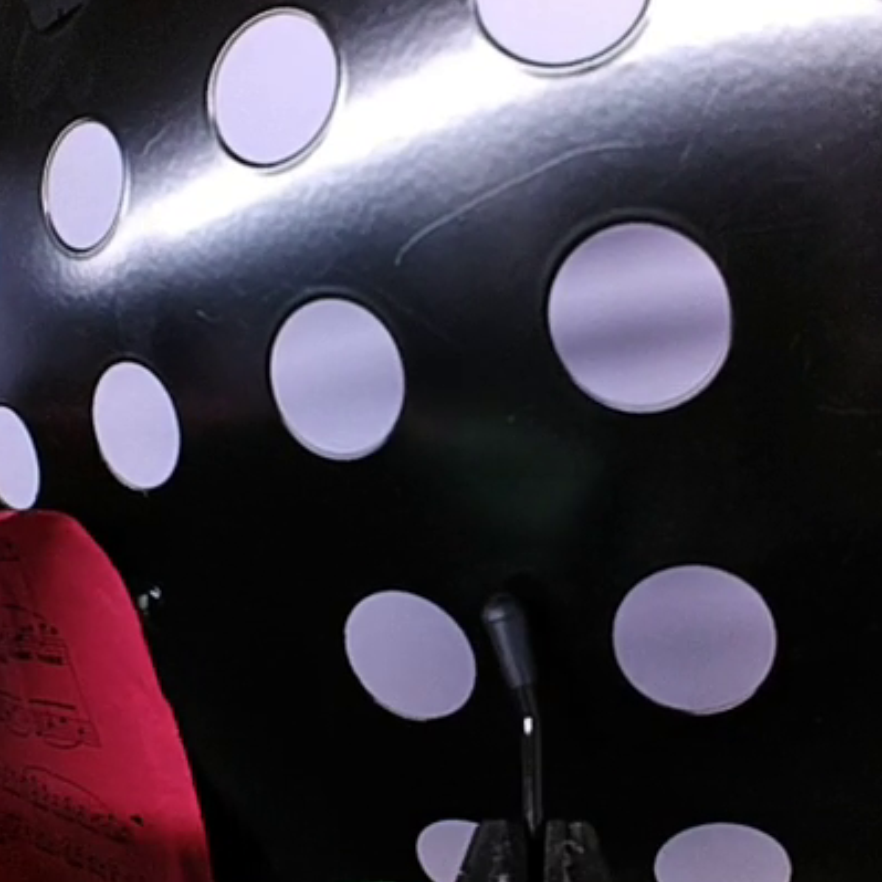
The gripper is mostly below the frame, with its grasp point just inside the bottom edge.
Query: Please estimate the fingertips' distance from the red page. Give it in millimeters. Return JSON.
Result: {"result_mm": 134}
